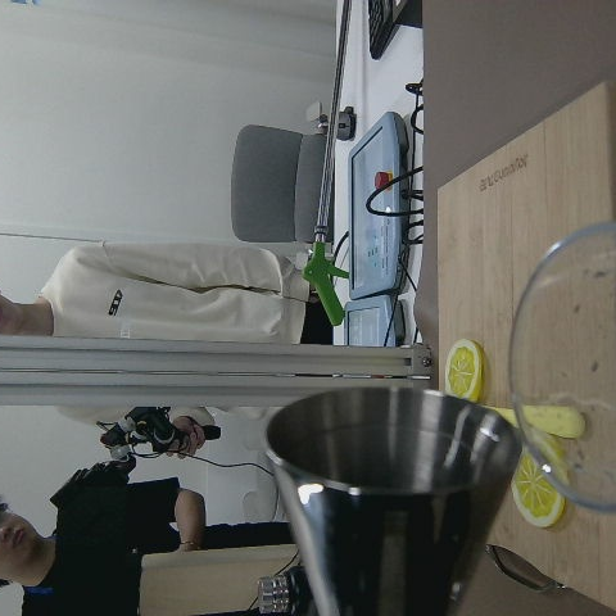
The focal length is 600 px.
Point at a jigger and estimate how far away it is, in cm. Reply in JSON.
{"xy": [375, 510], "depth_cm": 16.8}
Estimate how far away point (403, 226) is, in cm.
94.8
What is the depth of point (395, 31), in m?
1.059
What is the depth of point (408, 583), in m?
0.174
